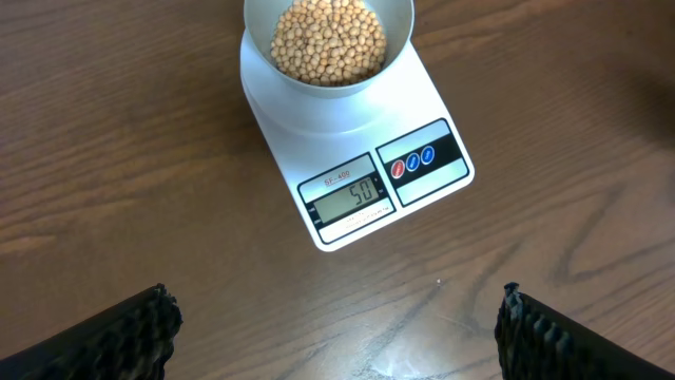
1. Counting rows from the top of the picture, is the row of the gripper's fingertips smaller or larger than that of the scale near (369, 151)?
larger
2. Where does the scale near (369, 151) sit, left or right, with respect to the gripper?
right
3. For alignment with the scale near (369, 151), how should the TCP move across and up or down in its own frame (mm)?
25 millimeters right, 25 millimeters down
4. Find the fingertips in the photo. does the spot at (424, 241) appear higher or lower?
higher
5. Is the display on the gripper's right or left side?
right
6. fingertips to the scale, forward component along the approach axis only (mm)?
203 millimeters
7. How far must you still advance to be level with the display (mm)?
184 millimeters
